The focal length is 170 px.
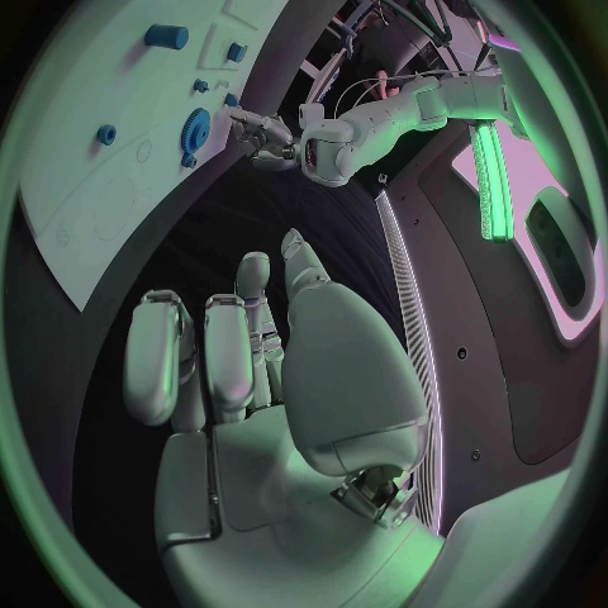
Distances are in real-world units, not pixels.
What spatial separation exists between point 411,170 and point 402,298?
2.011 meters

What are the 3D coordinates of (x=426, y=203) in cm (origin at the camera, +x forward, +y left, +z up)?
(168.6, -163.1, 103.1)

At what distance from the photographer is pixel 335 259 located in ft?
3.569

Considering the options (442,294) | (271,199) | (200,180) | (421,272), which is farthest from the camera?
(421,272)

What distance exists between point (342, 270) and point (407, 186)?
217.6cm

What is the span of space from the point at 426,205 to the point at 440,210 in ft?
0.832

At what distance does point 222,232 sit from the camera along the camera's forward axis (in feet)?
2.171

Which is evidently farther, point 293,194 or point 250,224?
point 293,194

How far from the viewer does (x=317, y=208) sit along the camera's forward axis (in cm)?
122.4

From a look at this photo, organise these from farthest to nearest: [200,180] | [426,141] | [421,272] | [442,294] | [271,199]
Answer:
[426,141] > [421,272] > [442,294] > [271,199] > [200,180]

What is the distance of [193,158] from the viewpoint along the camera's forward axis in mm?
204

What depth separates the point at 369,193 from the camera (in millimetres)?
2683

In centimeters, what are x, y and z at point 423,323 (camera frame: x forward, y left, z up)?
(125.6, -109.0, -14.0)

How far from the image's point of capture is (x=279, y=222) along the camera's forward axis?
0.900 meters

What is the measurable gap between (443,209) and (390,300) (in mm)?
1179

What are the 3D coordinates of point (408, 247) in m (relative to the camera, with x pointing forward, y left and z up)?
(1.751, -1.306, 0.535)

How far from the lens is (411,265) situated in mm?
1635

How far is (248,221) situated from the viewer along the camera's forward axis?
2.537 ft

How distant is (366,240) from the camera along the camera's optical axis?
1.590 metres

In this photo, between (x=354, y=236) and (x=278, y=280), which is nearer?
(x=278, y=280)

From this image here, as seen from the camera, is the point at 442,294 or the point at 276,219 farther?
the point at 442,294

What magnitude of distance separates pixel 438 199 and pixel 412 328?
1398 mm

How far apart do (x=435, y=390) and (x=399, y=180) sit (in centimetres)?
270.1
